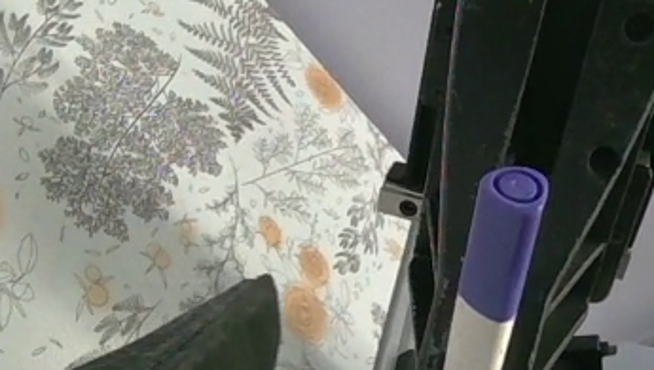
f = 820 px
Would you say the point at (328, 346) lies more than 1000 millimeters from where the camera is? no
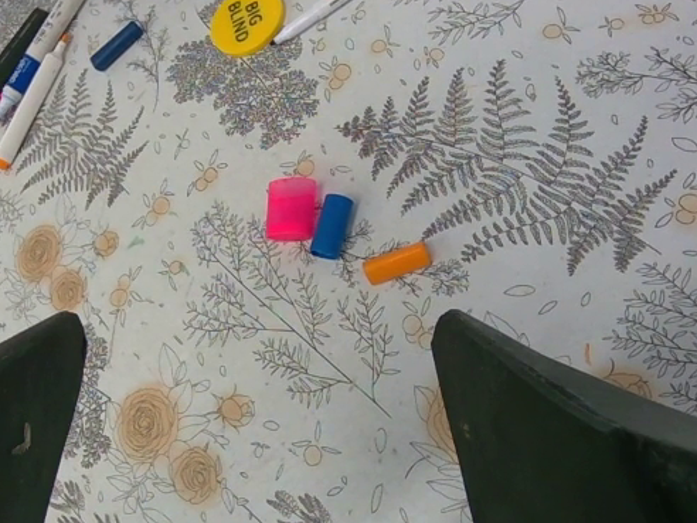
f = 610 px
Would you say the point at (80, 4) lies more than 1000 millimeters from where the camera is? no
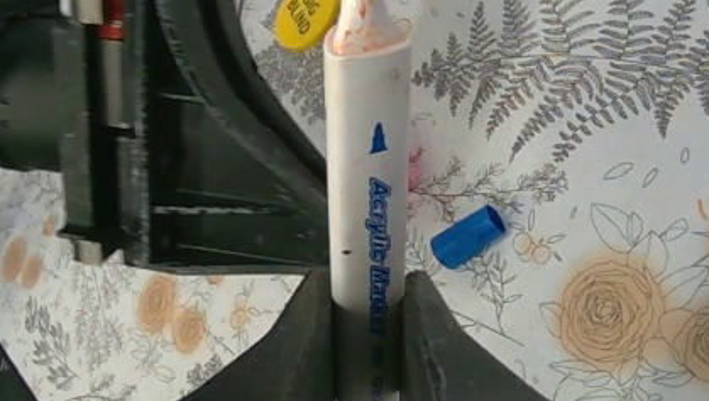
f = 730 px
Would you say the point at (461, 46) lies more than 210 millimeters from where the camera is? yes
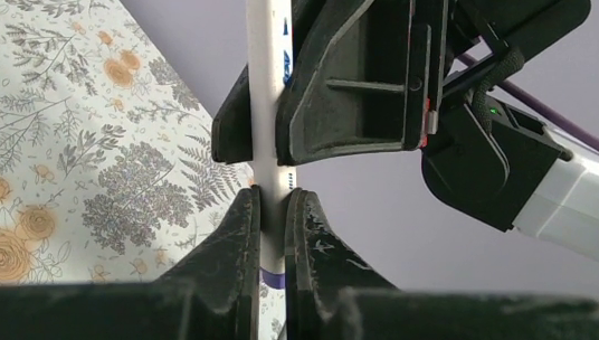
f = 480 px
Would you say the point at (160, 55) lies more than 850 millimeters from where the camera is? no
